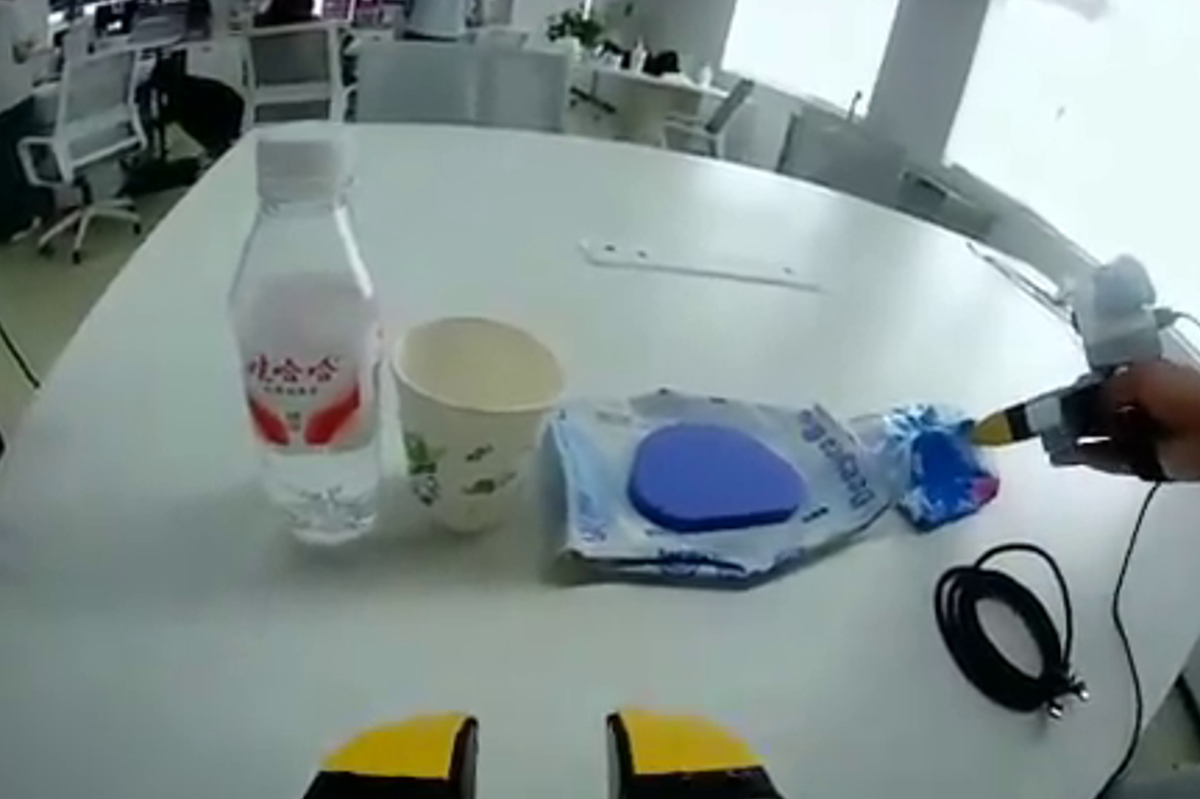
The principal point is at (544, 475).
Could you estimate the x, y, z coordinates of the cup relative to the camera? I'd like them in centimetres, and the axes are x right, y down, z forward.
[-3.0, -3.7, 27.3]
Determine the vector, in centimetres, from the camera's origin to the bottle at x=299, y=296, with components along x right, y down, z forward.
[-8.0, -5.4, 17.4]
